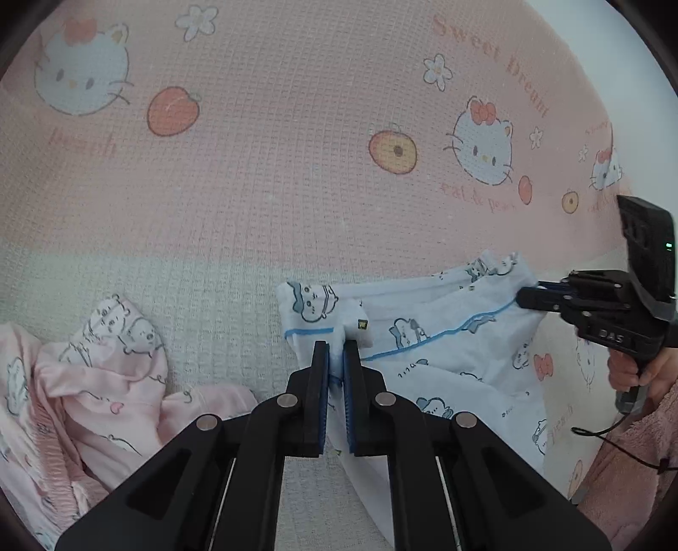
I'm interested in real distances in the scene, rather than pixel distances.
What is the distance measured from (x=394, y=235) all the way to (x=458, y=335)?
11.8 centimetres

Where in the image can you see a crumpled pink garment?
[89, 381]

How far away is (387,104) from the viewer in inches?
10.39

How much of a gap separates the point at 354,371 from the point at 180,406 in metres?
0.103

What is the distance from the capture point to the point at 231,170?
22.6 cm

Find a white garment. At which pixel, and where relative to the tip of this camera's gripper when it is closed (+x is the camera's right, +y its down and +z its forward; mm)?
(440,335), offset (85, 8, 62)

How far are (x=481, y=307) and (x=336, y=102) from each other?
0.268 meters

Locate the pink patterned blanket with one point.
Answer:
(262, 178)

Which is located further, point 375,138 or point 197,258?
point 375,138

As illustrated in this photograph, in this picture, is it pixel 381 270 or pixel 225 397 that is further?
pixel 381 270

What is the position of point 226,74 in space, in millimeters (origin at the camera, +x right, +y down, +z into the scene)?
(-120, -230, 202)

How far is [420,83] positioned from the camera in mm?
254

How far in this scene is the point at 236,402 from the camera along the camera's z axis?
0.134 metres

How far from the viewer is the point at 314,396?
7.9cm

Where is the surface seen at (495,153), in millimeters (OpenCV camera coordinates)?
(283, -225, 352)

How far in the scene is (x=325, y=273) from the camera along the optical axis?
8.19 inches

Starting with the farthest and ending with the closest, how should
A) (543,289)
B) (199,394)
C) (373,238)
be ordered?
(373,238) → (543,289) → (199,394)

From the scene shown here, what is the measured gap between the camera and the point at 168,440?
102 mm

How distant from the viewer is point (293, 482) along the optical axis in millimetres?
125

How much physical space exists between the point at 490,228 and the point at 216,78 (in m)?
0.413

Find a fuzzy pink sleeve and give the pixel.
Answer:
(625,461)
